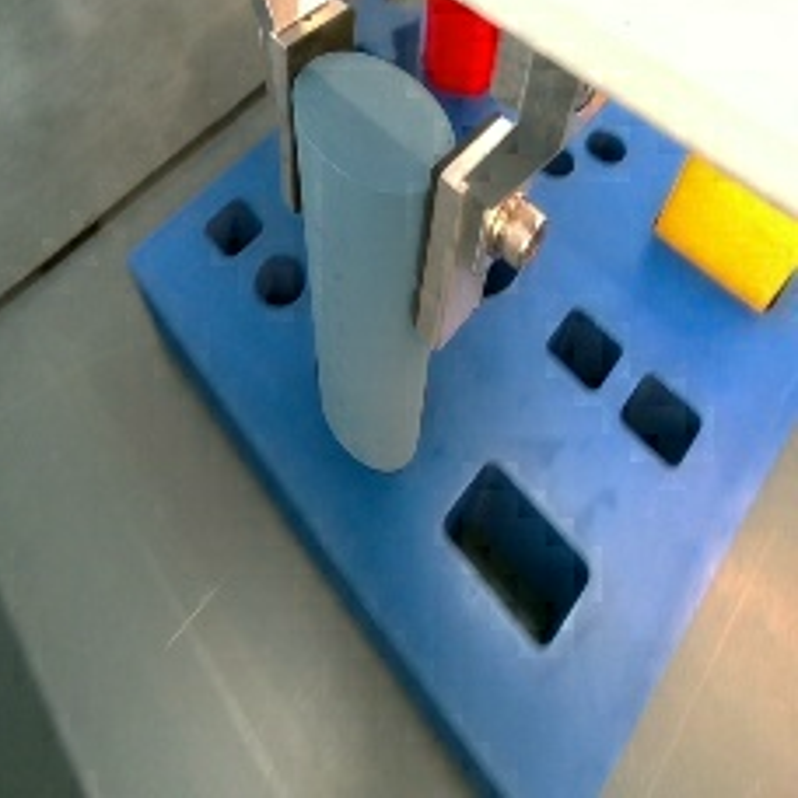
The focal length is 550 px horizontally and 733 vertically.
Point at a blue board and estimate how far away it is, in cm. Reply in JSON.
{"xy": [621, 530], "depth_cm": 18.1}
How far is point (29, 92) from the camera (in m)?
0.296
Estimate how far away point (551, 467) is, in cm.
19.2
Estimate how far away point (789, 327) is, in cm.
21.2
